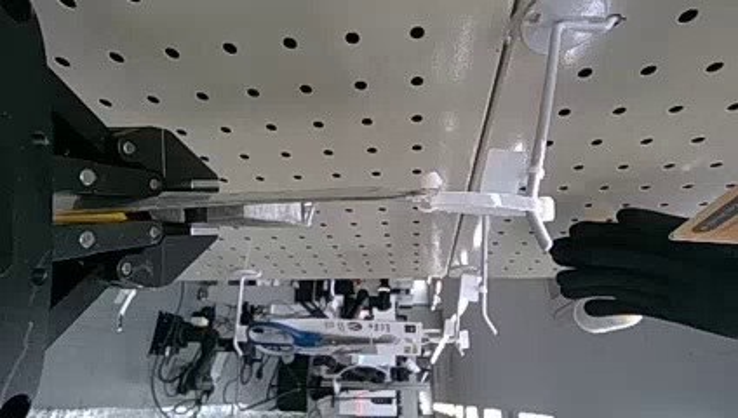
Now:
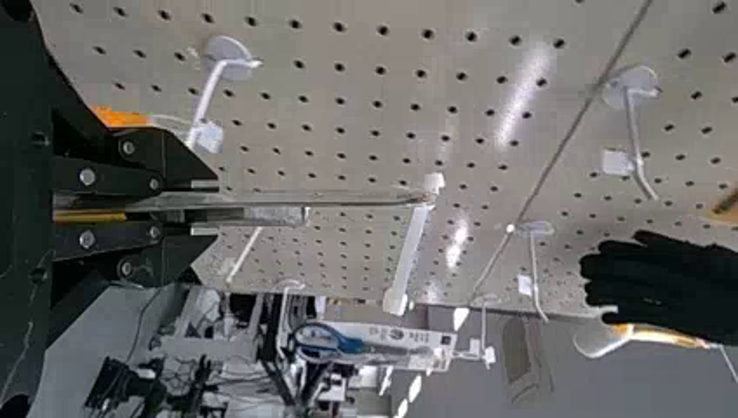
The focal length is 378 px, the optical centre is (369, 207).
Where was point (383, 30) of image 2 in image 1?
out of view
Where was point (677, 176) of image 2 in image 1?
[676, 132]
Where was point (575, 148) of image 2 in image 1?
[507, 115]
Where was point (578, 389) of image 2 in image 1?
hidden
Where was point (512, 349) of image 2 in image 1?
hidden
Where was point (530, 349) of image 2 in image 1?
hidden
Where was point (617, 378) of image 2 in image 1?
hidden
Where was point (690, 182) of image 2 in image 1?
[697, 136]
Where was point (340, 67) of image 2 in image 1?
[121, 55]
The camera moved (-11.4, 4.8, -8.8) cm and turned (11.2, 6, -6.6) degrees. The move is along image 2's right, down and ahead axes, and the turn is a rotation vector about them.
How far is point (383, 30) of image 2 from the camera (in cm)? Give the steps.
Same point in image 1: out of view, so can't triangulate
Estimated depth ≈ 24.9 cm
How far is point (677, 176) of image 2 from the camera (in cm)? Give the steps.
Same point in image 1: (676, 132)
Lens distortion: small
With the camera's turn undone = (676, 132) rotated by (-11.2, -6, 6.6) degrees = (615, 240)
Parallax in y = 240 - 176 = 64 px
Pixels from centre = 240 - 207 = 33 px
Depth = (focal length · move down - pixels from centre · move ahead) / parallax = (378 · 4.8 - 33 · (-8.8)) / 64 = (1814.4 - (-290.4)) / 64 = 2104.8 / 64 = 32.9 cm
